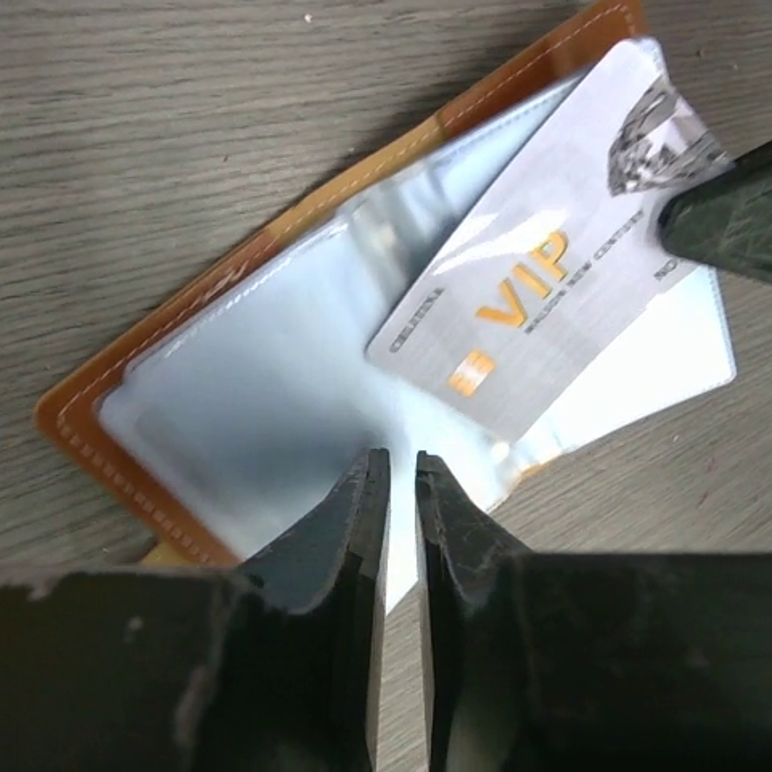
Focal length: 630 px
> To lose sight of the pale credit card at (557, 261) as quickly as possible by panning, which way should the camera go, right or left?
left
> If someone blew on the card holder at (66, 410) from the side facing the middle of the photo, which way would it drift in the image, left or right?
left
